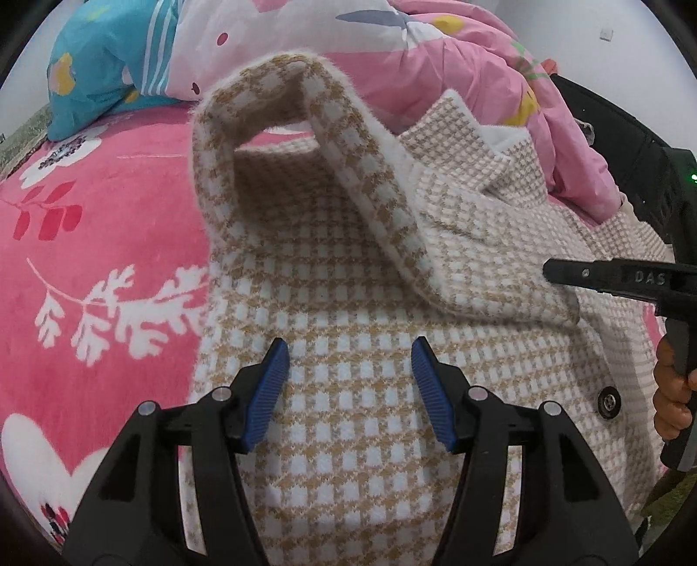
depth of the spot at x=462, y=205
Round it.
Answer:
8 in.
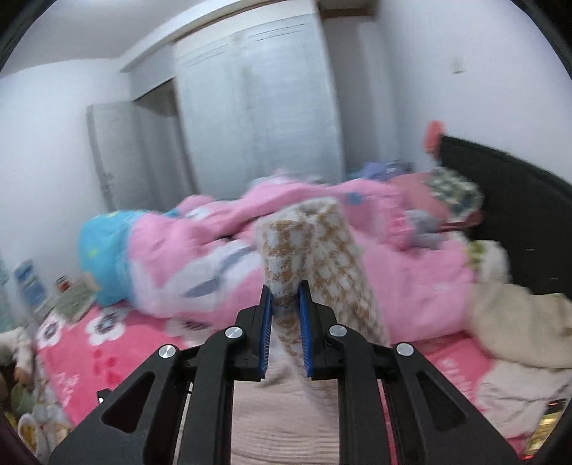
depth of the spot at x=187, y=144
Round it.
Answer:
88 in.
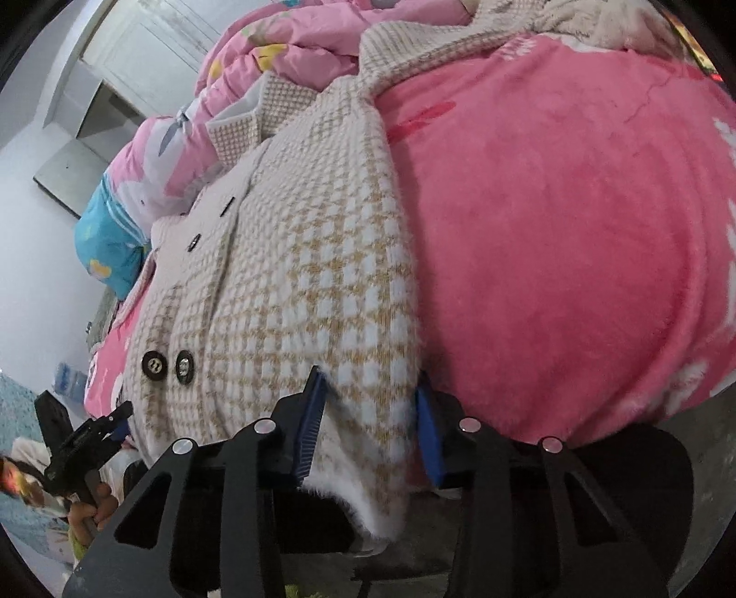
depth of the spot at x=450, y=381
Round it.
Answer:
4 in.
